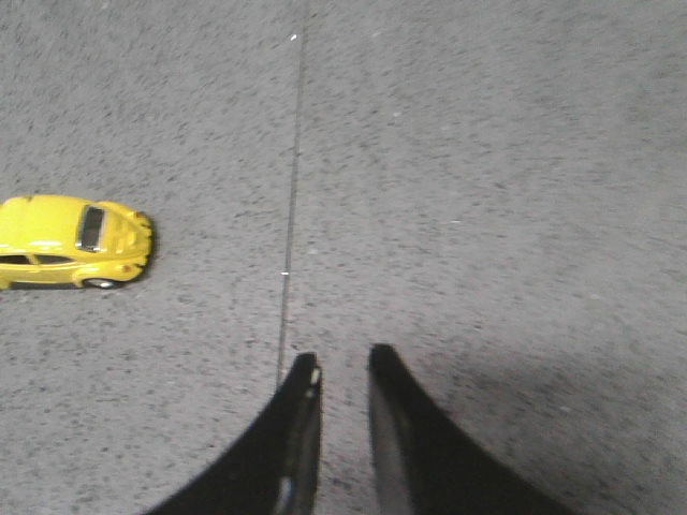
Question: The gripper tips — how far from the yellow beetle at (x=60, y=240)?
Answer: Distance is 21.7 cm.

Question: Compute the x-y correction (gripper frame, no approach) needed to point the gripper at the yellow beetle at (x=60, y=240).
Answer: Move 14.7 cm to the left and 2.3 cm down.

